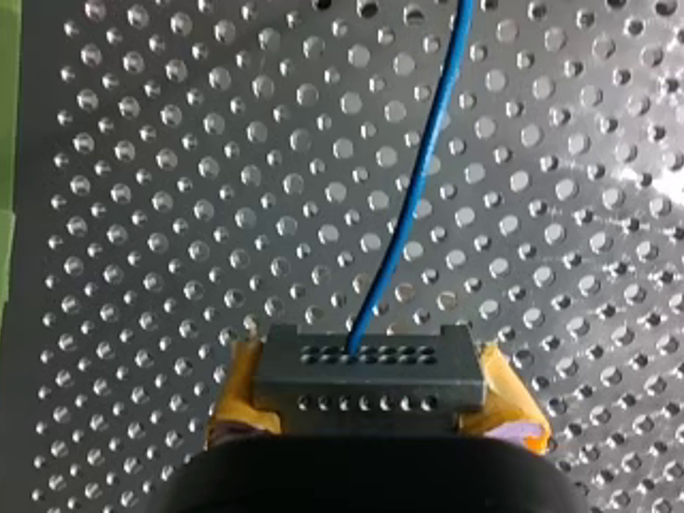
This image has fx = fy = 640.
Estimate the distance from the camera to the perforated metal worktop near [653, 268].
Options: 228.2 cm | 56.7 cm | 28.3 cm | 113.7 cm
28.3 cm
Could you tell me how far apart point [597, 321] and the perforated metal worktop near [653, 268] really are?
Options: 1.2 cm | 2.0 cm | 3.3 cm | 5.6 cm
3.3 cm
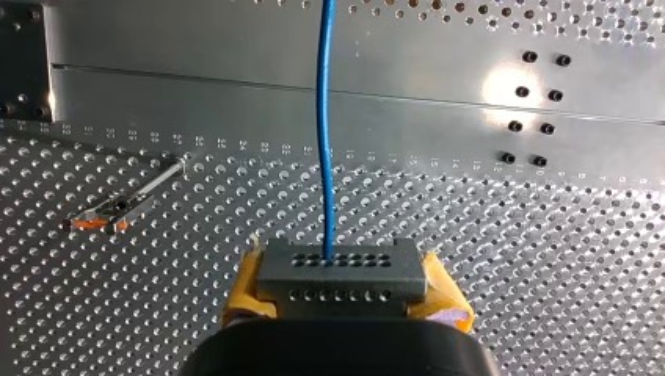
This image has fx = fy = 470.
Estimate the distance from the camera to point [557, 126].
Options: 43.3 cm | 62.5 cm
43.3 cm
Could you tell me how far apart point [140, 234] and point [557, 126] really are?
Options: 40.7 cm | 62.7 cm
40.7 cm
